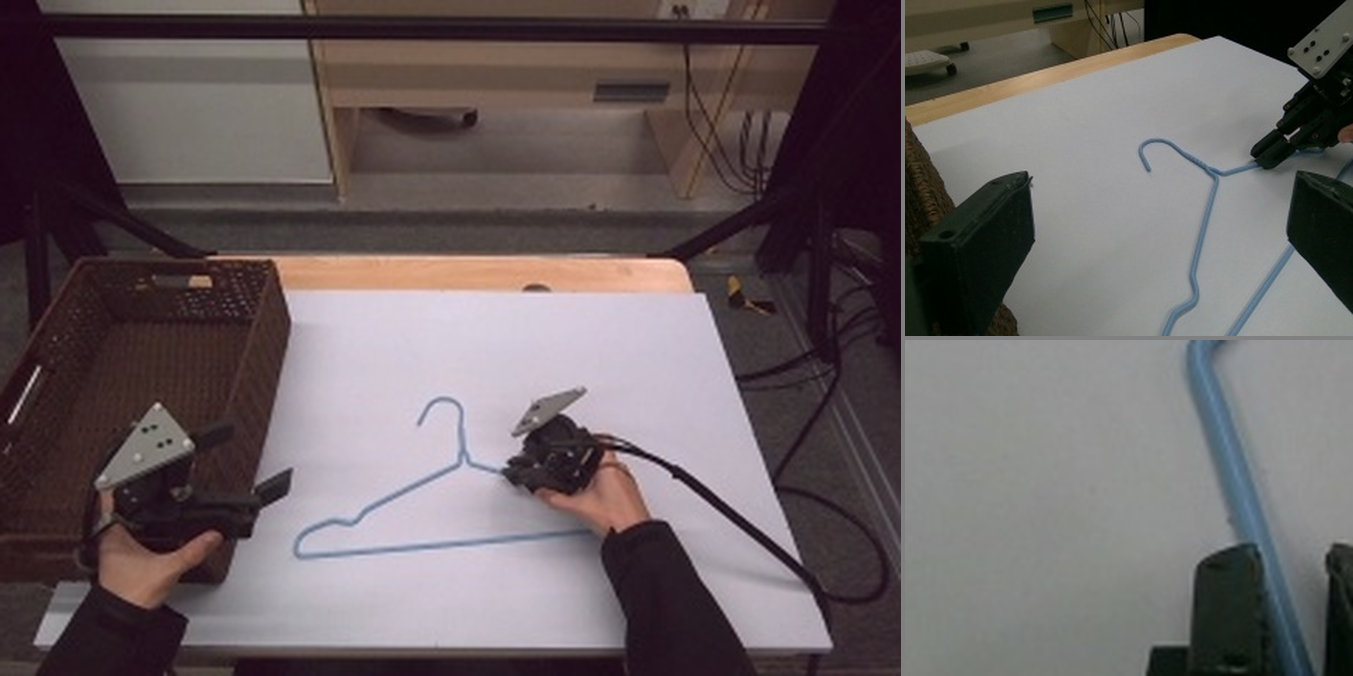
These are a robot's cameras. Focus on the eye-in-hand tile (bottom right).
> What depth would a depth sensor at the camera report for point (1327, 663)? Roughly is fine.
Roughly 9 centimetres from the viewpoint.
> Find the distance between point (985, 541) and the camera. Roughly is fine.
The depth is 12 centimetres.
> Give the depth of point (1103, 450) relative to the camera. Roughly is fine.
Looks like 12 centimetres.
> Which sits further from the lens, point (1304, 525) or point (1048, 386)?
Looks like point (1048, 386).
